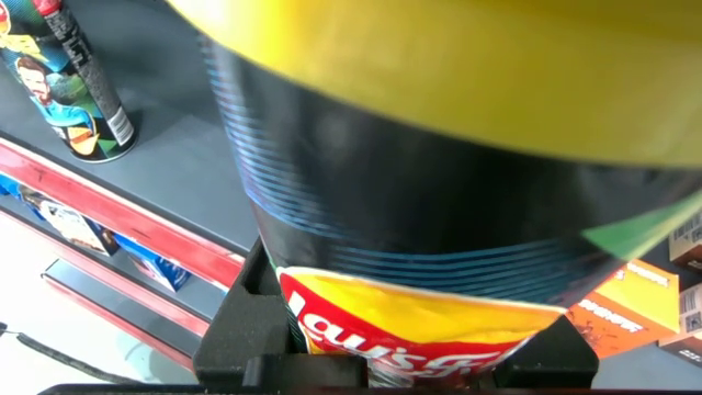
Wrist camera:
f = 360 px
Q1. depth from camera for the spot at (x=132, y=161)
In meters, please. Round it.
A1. 0.39 meters

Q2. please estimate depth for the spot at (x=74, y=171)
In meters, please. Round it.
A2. 0.38 meters

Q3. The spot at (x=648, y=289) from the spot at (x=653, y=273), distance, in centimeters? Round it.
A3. 1 centimeter

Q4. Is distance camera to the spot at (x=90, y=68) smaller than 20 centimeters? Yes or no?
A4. no

